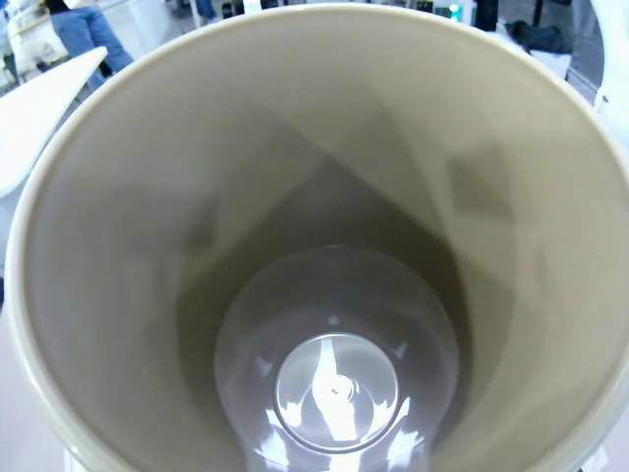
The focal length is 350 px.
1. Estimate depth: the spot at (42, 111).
Looks like 62.9 centimetres.
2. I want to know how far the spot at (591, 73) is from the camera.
Roughly 189.7 centimetres.
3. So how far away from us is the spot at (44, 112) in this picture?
Somewhere near 62.1 centimetres.
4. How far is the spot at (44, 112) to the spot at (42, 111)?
Looks like 2.1 centimetres.
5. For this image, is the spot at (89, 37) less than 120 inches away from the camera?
yes
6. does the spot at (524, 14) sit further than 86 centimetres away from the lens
yes
